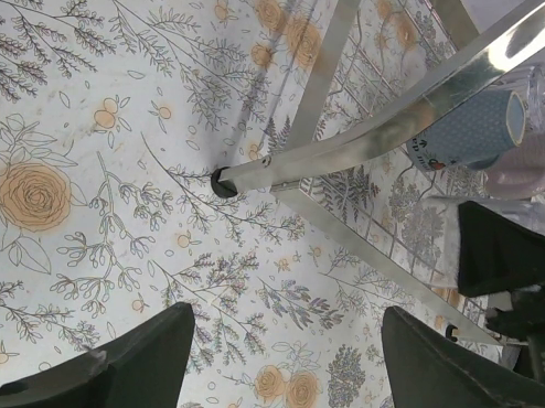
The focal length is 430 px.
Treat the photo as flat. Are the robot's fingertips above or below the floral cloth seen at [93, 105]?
below
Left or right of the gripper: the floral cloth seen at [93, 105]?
left
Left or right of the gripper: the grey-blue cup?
right
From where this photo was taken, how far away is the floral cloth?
26.3 centimeters
